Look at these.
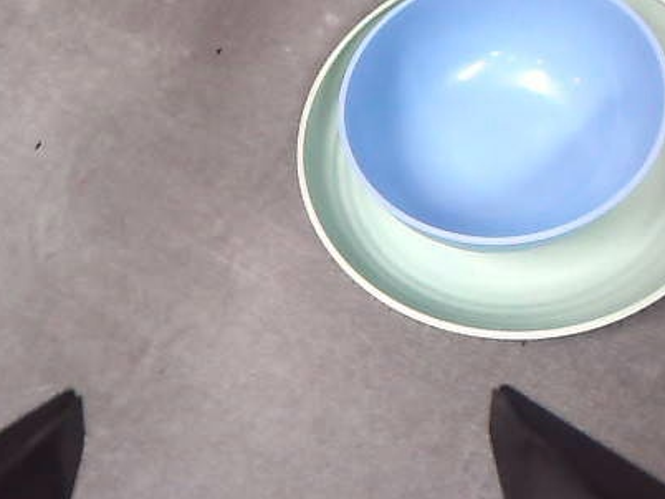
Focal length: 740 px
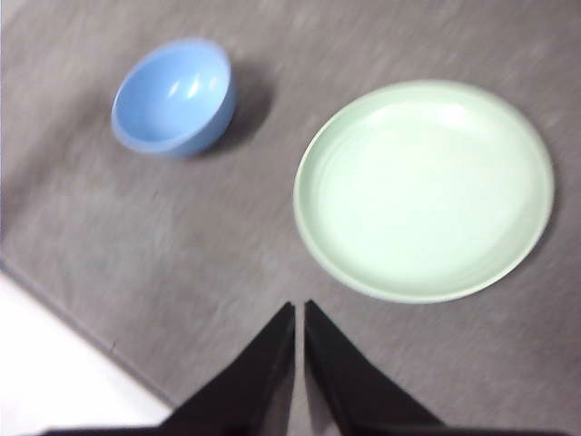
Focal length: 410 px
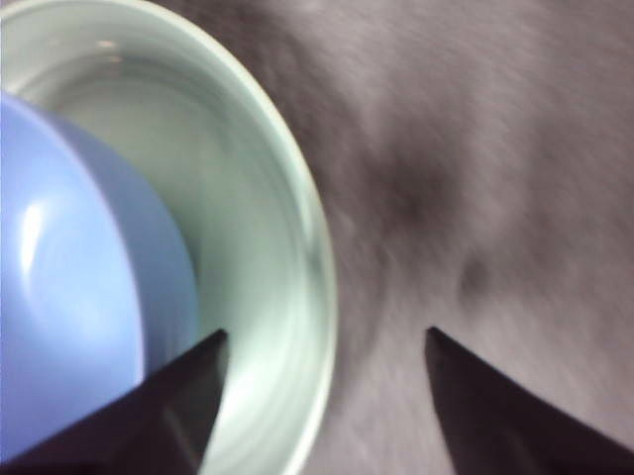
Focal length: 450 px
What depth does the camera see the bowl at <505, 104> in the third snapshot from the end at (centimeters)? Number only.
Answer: 38.6
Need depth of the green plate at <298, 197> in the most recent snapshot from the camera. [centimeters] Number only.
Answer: 14.5
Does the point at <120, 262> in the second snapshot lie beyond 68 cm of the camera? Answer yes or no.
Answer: no
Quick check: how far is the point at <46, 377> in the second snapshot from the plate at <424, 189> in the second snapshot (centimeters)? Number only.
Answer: 39.7
